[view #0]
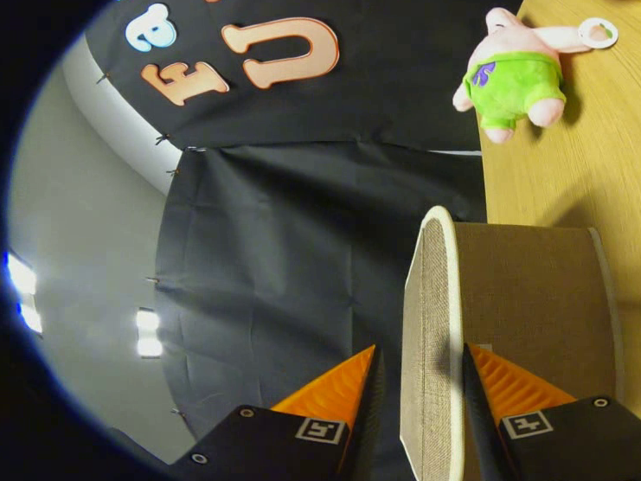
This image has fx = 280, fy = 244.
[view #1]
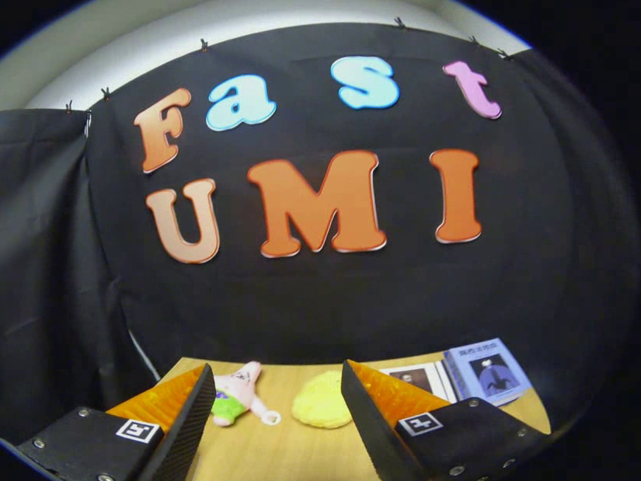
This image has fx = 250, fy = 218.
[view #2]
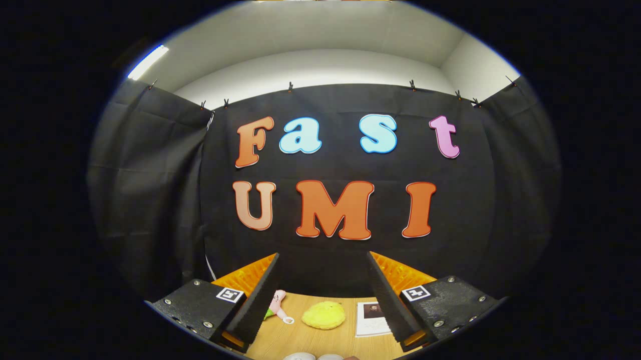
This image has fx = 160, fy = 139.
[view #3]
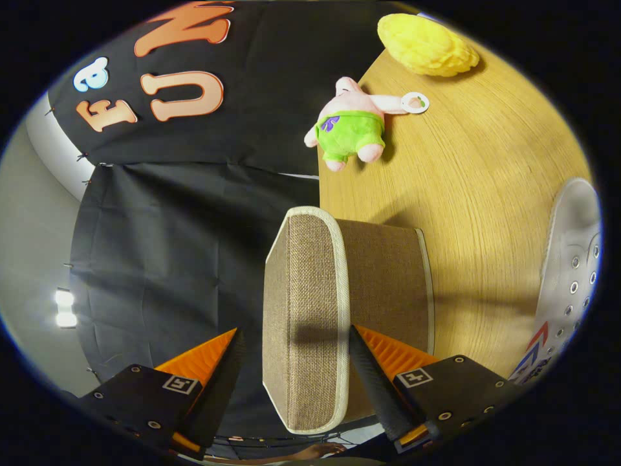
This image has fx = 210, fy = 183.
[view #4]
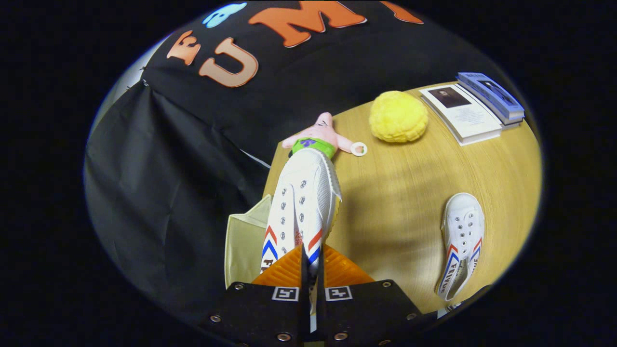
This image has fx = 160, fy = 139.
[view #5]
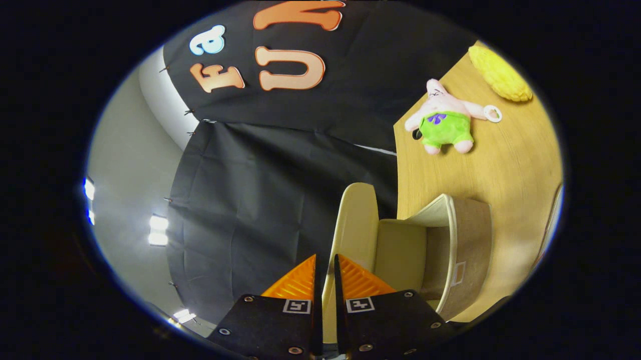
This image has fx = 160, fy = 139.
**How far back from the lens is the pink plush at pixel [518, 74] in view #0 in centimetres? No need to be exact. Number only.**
18

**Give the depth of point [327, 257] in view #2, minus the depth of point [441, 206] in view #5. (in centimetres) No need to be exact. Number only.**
57

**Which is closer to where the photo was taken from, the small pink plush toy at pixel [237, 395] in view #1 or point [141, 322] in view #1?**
small pink plush toy at pixel [237, 395] in view #1

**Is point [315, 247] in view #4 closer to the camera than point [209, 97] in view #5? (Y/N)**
Y

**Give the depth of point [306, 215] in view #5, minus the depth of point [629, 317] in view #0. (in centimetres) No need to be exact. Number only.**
73

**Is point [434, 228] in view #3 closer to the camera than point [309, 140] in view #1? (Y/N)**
Y

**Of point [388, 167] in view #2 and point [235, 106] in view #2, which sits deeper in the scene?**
point [235, 106] in view #2

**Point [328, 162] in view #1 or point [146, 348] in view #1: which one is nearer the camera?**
point [328, 162] in view #1

